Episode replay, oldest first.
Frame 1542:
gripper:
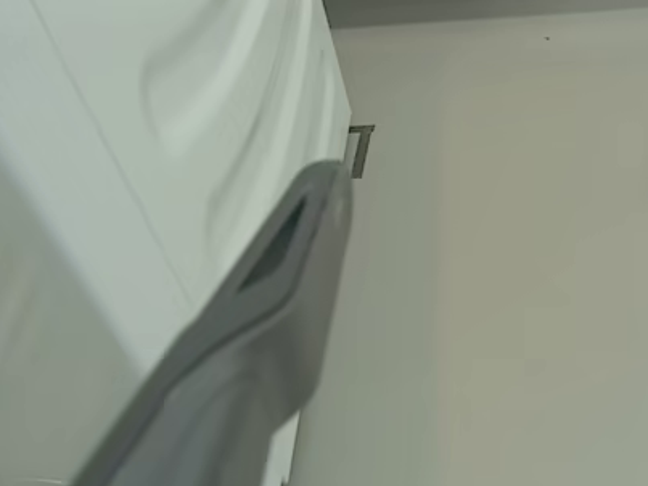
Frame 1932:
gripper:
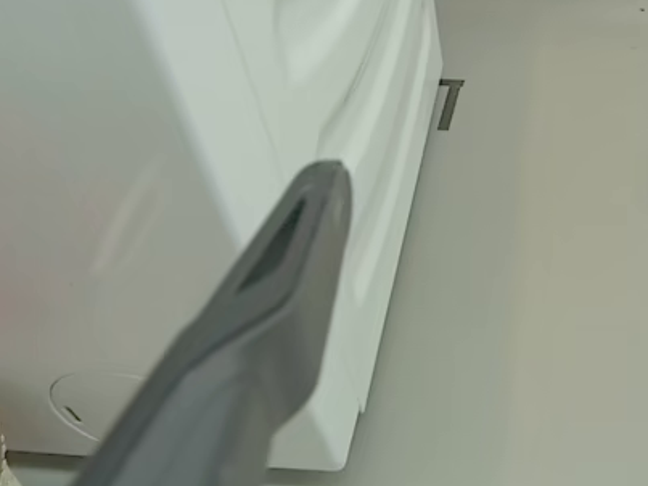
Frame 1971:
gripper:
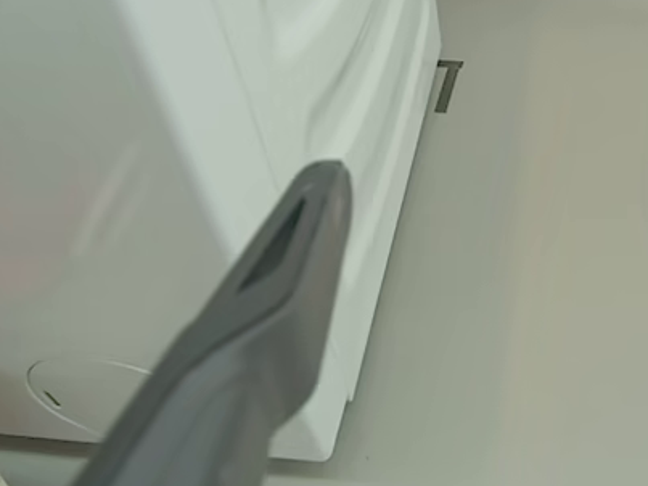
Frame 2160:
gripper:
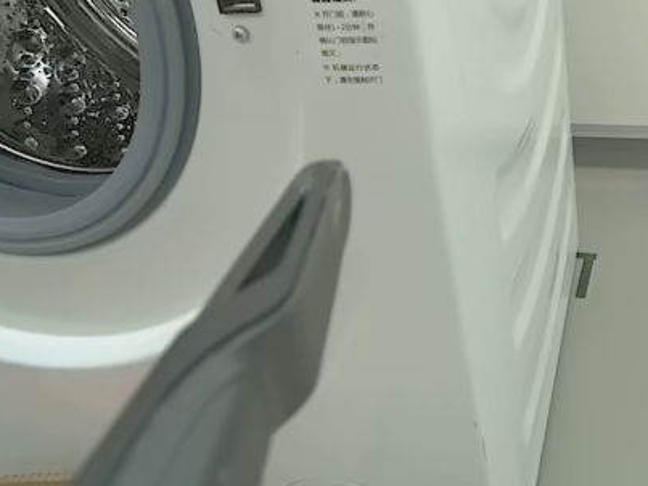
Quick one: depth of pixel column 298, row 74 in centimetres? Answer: 38
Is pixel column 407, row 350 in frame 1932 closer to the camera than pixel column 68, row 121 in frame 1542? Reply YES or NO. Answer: NO.
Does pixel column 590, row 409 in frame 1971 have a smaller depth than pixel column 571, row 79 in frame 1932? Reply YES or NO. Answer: YES.
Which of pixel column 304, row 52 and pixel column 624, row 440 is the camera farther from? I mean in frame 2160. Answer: pixel column 624, row 440
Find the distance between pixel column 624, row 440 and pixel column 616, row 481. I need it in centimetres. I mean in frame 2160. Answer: 4
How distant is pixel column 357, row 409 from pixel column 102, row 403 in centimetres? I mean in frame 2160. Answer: 18
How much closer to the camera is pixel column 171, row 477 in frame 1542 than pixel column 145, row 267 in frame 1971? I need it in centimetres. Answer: 31
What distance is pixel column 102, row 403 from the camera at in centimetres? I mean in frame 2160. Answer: 58
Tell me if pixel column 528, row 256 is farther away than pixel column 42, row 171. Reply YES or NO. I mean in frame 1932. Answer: YES.
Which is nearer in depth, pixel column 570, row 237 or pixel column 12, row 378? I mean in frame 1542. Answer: pixel column 12, row 378
